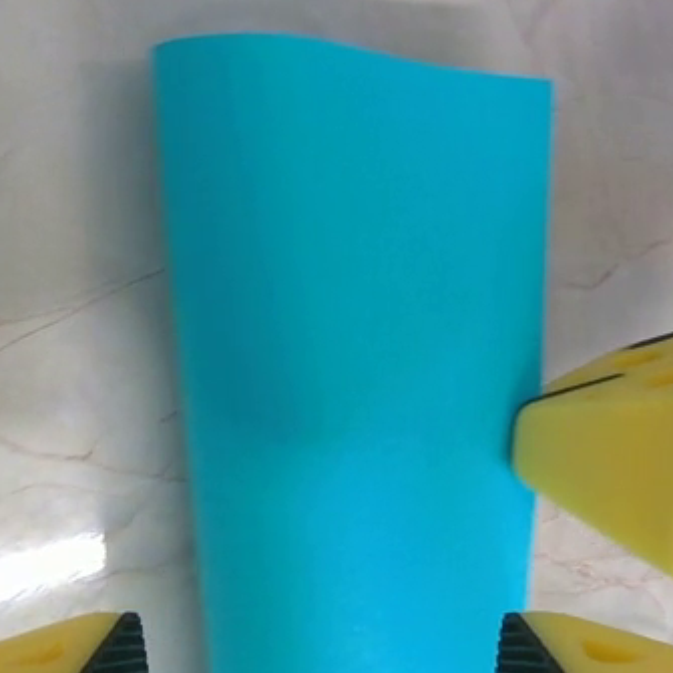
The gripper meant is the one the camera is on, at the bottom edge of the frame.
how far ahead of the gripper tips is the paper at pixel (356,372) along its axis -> About 4.6cm, forward only.
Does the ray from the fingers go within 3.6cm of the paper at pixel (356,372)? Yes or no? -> yes
